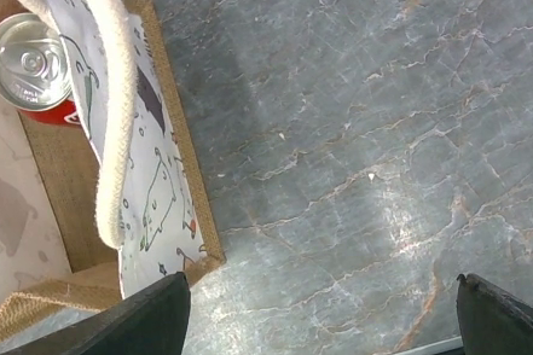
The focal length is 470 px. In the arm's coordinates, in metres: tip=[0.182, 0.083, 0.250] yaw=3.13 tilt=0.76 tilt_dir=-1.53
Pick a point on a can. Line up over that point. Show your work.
Can: at (28, 68)
Where the gripper would land: (340, 221)
Offset right in the picture: about -0.175 m
Offset up in the picture: about 0.098 m
Picture right, in the arm's axes = (cos(yaw), sin(yaw)) = (cos(3.13), sin(3.13)) = (-1.000, 0.012)
Picture up, in the arm's axes = (-sin(yaw), cos(yaw)) = (-0.012, -1.000)
Move = offset right * picture right + offset up * picture up = -0.175 * (-1.000, 0.012) + 0.098 * (-0.012, -1.000) = (0.174, -0.100) m
Goal = tip + move = (0.182, 0.083) + (0.174, -0.100) = (0.356, -0.017) m
Length of the move = sqrt(0.174^2 + (-0.100)^2) = 0.201 m
Lined up to begin with (within 0.02 m)? 0.201 >= 0.02, so no
